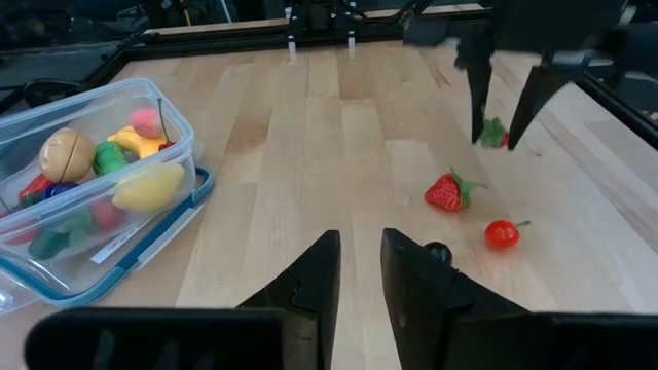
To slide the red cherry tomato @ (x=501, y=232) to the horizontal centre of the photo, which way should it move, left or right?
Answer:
left
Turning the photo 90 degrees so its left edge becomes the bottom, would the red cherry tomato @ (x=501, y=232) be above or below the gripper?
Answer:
above
